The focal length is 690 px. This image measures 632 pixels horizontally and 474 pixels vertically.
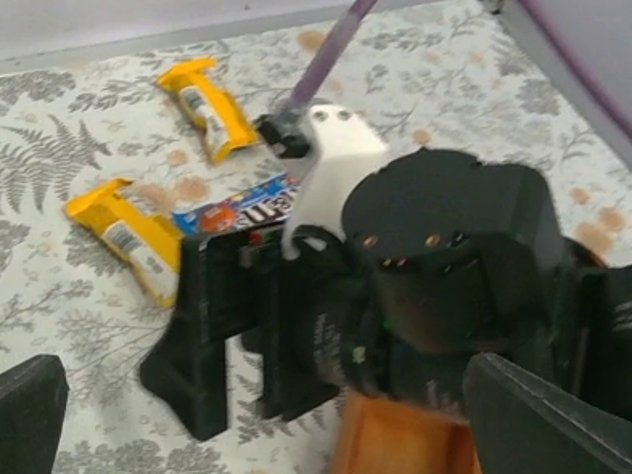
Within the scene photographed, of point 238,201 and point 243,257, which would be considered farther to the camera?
point 238,201

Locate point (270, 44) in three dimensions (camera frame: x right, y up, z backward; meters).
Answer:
(-0.050, 0.205, -0.749)

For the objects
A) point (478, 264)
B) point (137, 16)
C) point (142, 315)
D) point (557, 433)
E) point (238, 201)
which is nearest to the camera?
point (557, 433)

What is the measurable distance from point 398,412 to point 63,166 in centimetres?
34.7

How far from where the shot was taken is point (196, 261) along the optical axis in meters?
0.309

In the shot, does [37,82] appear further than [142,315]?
Yes

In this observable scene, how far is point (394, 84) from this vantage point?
760 mm

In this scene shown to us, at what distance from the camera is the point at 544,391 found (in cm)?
11.6

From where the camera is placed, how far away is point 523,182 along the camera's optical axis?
0.228 meters

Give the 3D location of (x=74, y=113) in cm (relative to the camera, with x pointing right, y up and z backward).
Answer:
(-22.2, 11.3, -62.7)

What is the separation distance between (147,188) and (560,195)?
41.4 centimetres

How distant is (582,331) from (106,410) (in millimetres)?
335

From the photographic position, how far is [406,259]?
229mm

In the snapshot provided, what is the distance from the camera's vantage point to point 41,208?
1.830 feet

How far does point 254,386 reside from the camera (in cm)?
51.2

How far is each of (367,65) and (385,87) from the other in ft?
0.118

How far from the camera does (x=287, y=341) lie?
32.8 cm

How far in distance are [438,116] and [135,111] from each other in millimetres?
314

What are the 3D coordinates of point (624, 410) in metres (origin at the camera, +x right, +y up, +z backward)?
(0.105, -0.059, -0.237)

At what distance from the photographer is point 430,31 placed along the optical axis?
82.9cm

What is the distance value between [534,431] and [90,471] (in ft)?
1.326

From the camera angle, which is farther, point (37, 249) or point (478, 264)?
point (37, 249)

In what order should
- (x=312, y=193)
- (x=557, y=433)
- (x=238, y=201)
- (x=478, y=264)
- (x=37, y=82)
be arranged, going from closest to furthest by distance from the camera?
(x=557, y=433)
(x=478, y=264)
(x=312, y=193)
(x=238, y=201)
(x=37, y=82)
